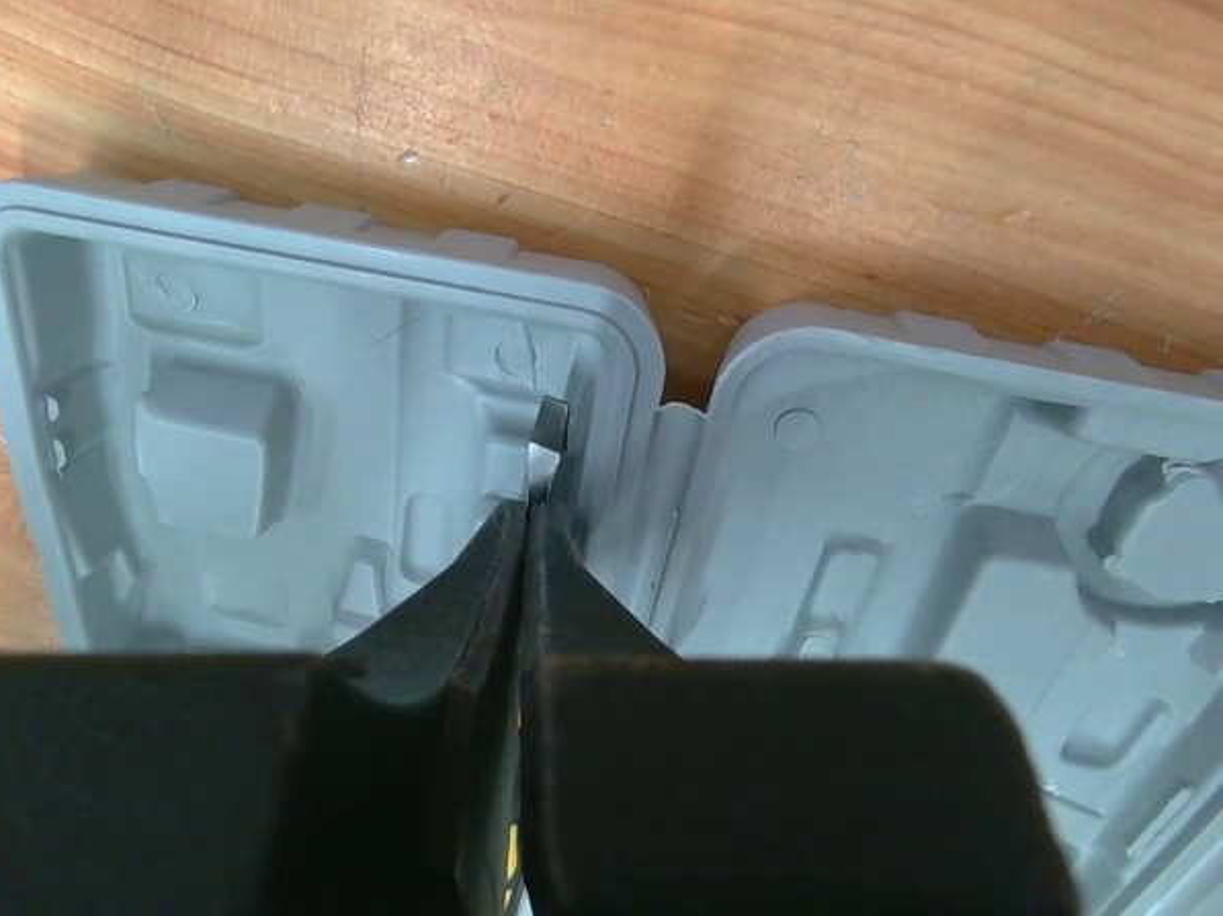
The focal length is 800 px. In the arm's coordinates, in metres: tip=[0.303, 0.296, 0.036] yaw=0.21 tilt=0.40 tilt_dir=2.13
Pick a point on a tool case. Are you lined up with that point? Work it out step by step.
Tool case: pixel (269, 408)
Spot straight below the gripper: (536, 493)
Gap right in the image ≈ -0.052 m
Gap up in the image ≈ 0.016 m
Image right, in the arm's axes = (cos(yaw), sin(yaw)) = (cos(0.21), sin(0.21)) = (0.978, 0.208)
Image up, in the arm's axes = (-sin(yaw), cos(yaw)) = (-0.208, 0.978)
Move = gap right * image right + gap up * image up = -0.052 * (0.978, 0.208) + 0.016 * (-0.208, 0.978) = (-0.054, 0.005) m
Goal = tip + move = (0.303, 0.296) + (-0.054, 0.005) = (0.249, 0.301) m
Length of the move = sqrt((-0.054)^2 + 0.005^2) = 0.054 m
Lined up (within 0.02 m)? 0.054 >= 0.02, so no
